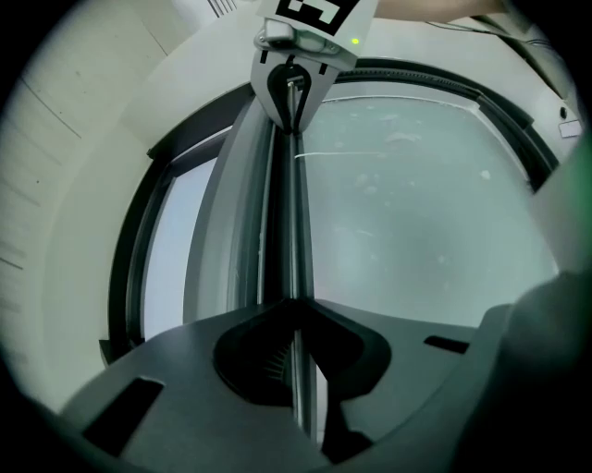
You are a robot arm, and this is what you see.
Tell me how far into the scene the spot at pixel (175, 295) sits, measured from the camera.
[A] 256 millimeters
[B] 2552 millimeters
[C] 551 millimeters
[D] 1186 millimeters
[A]
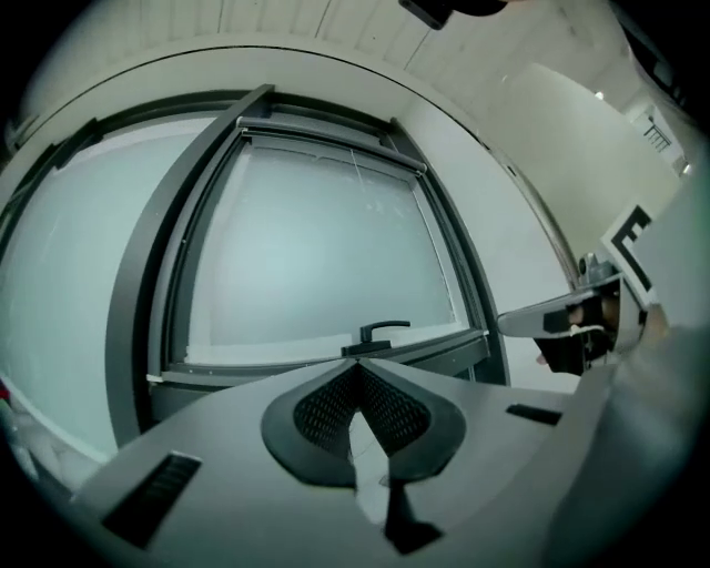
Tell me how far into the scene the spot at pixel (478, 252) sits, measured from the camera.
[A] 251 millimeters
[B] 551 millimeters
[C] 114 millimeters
[B]
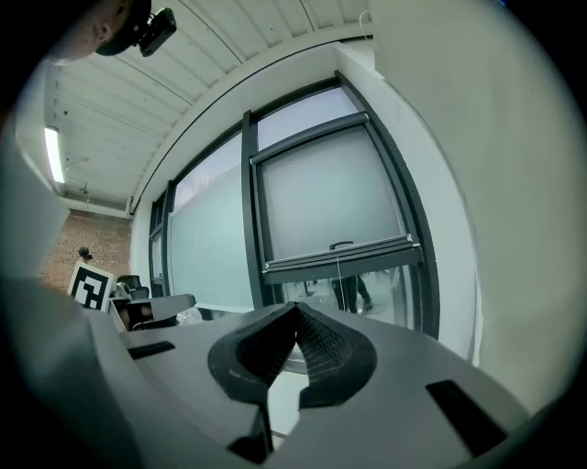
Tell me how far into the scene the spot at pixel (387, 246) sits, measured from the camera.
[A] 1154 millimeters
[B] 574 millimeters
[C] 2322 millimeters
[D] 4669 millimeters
[B]
